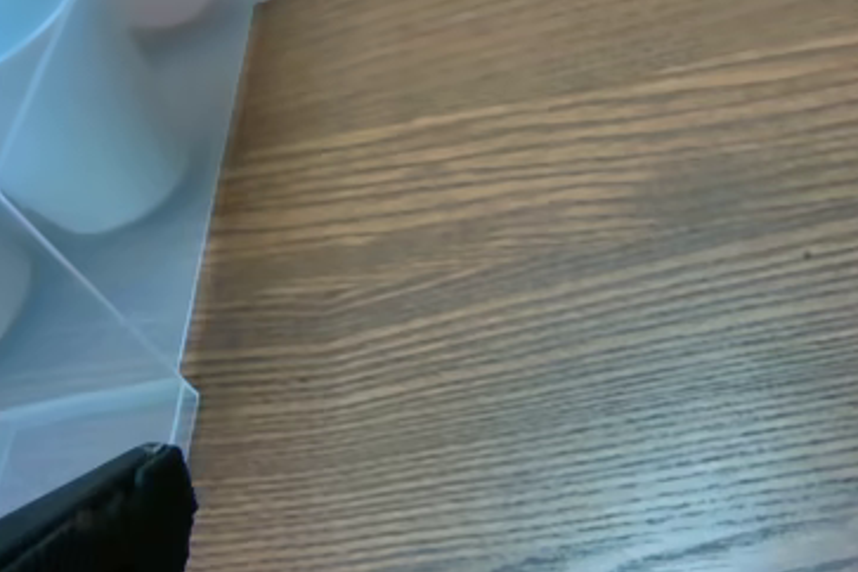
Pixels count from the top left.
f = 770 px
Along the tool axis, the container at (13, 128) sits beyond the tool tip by 10.9 cm.
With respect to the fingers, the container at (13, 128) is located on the left.
